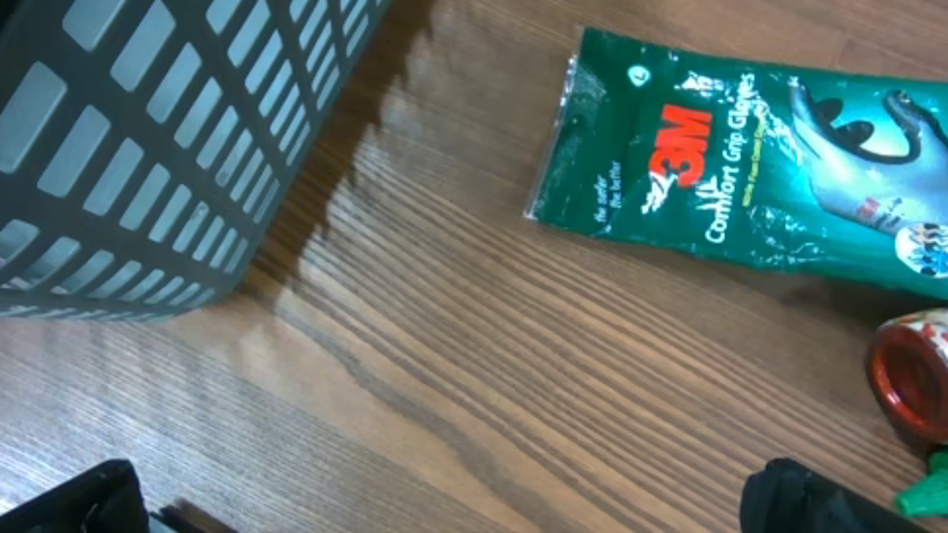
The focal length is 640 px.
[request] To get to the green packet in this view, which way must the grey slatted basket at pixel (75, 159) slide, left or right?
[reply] right
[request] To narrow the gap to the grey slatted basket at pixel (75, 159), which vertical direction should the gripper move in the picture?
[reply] up
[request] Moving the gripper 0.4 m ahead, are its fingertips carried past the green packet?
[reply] yes
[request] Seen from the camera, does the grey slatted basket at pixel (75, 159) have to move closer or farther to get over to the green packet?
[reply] farther
